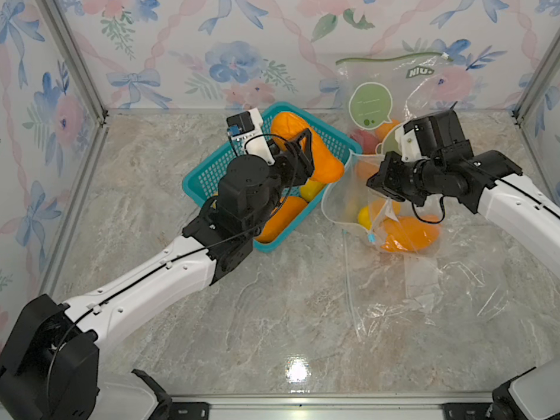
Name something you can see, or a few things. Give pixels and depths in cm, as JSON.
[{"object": "clear zip-top bag green print", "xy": [377, 91], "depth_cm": 97.5}]
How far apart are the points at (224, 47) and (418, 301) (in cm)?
73.6
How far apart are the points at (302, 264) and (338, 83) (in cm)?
39.7
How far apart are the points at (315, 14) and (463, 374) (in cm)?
81.0
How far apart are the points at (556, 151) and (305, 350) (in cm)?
80.1
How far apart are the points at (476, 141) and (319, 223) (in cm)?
49.6
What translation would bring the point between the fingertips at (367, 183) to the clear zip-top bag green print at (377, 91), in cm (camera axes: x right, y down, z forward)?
4.9, -19.5, 13.5
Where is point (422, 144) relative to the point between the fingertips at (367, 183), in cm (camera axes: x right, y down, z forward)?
5.4, -6.9, -16.3
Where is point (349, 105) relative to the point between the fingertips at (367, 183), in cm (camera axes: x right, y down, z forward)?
-1.5, -16.4, 13.0
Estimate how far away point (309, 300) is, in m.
0.90
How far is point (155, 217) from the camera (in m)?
1.02
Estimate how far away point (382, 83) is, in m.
0.98
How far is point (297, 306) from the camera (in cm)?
89.2
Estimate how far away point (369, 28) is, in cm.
107.4
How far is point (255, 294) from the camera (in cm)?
90.7
